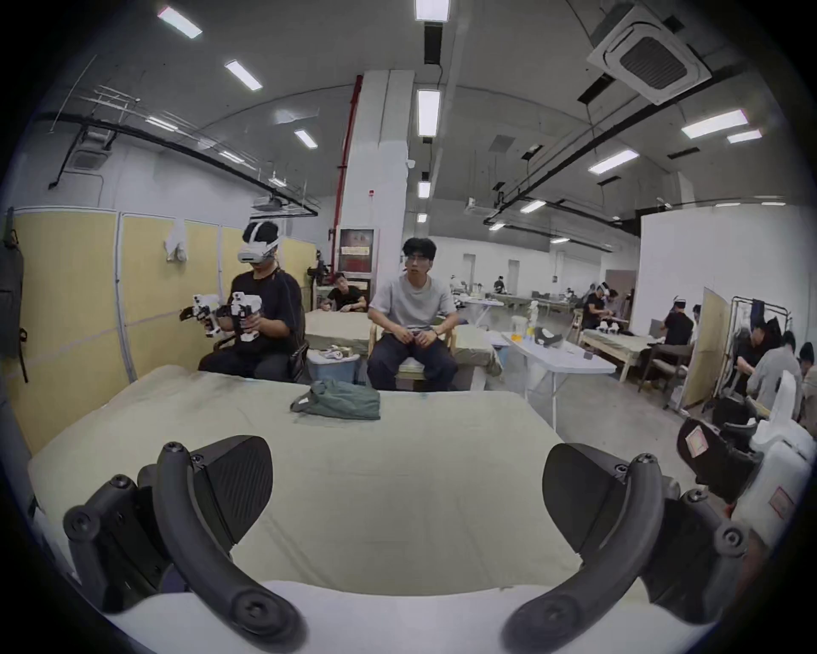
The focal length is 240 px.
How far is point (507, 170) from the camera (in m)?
7.178
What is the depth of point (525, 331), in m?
1.231
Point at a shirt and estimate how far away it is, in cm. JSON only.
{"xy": [412, 307], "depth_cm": 159.0}
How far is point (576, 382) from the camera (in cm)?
250.6
